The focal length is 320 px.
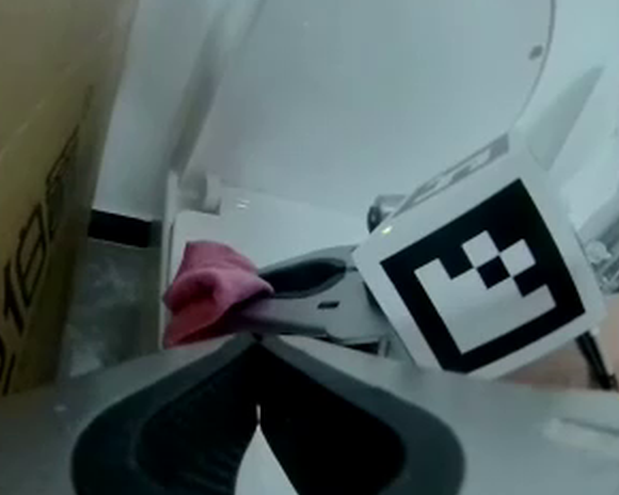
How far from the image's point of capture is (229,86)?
234 millimetres

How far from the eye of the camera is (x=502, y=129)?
38.2cm

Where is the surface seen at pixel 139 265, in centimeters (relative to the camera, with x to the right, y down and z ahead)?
(-37.6, 5.3, 66.8)

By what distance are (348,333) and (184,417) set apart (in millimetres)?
78

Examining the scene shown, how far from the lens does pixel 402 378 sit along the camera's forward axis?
0.085 meters

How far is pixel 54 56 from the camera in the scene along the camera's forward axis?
10.8cm

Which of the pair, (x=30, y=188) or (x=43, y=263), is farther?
(x=43, y=263)

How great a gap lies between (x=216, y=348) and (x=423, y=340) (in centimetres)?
7.2

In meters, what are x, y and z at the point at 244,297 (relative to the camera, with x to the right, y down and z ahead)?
(-0.035, 0.028, 0.175)

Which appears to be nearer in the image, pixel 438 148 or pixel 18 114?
pixel 18 114

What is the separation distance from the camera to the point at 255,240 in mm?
308

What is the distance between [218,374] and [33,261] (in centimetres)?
18.1

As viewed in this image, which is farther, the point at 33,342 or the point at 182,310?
the point at 33,342

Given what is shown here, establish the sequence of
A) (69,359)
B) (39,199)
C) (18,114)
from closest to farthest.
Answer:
(18,114), (39,199), (69,359)

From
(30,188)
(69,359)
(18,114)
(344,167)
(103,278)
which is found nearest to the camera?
(18,114)

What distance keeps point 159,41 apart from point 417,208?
0.471 metres

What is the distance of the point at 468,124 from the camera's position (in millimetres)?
359

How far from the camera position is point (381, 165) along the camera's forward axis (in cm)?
36.3

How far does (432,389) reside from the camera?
7.7 cm

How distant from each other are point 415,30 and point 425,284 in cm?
25.7

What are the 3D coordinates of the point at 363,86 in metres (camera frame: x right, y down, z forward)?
(0.056, -0.148, 0.280)

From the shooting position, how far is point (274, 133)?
0.286 m

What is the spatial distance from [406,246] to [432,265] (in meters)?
0.011
